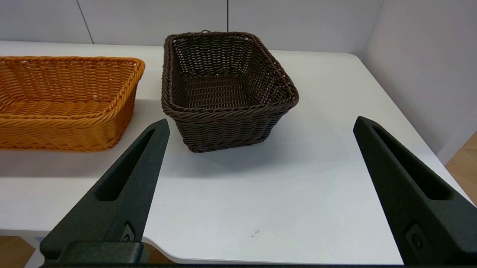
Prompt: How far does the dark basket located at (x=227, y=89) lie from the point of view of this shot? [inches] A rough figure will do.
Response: 21 in.

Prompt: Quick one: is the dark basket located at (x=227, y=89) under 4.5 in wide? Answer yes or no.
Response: No.

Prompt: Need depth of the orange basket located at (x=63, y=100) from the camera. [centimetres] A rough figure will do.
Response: 48 cm.

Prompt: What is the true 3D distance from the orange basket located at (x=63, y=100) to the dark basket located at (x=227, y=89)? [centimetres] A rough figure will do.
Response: 33 cm.

